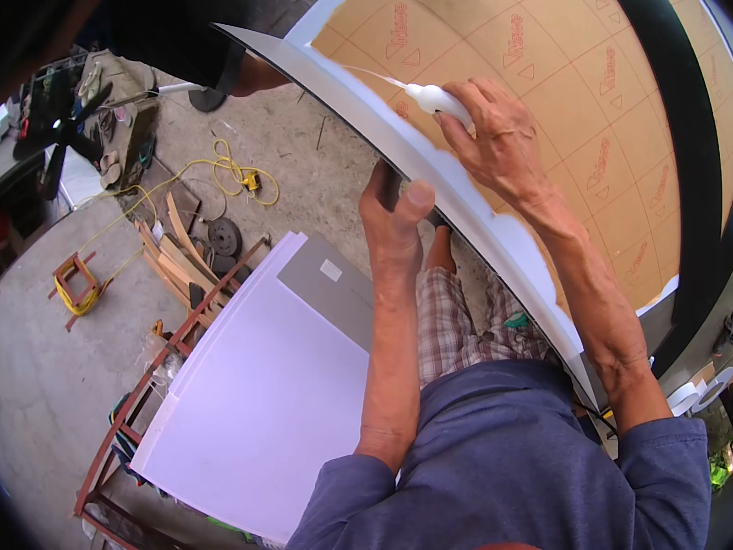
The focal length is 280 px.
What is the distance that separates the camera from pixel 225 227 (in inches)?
53.50

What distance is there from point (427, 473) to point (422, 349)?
33.7 centimetres

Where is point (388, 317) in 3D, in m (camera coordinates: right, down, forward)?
(0.023, 0.046, 0.297)

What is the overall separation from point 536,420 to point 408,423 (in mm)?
176

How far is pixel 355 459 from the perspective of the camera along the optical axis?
289mm

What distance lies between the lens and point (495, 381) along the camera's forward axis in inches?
14.62

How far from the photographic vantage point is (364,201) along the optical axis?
0.900 ft

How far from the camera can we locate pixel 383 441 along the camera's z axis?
0.33 metres

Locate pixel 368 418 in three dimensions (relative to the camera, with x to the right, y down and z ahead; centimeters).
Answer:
(0.1, 19.1, 34.0)

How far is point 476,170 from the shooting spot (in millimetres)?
228

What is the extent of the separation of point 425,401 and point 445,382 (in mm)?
49

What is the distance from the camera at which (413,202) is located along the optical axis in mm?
203

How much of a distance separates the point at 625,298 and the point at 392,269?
25.6 centimetres

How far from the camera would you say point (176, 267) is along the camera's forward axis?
1.04m

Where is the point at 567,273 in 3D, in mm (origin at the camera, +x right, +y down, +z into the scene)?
(204, -3, 233)

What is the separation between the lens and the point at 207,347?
821 millimetres
